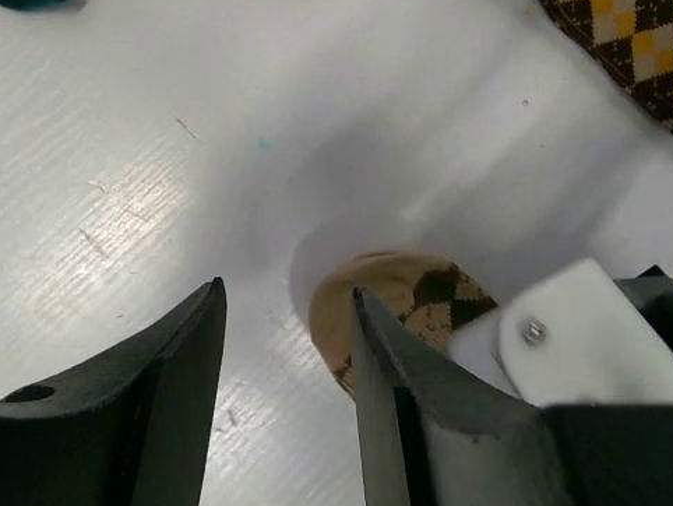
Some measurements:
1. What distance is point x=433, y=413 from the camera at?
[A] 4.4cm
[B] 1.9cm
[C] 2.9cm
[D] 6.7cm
D
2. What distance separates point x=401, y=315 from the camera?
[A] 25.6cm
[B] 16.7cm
A
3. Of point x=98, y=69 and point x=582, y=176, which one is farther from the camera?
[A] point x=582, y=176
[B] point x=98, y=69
A
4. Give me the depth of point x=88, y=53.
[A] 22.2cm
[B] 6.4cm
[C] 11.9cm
A
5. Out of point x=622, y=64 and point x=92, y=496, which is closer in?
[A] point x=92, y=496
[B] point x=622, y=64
A
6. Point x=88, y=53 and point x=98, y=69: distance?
0.7cm.
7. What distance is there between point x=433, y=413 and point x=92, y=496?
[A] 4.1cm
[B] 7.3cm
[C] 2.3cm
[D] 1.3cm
A
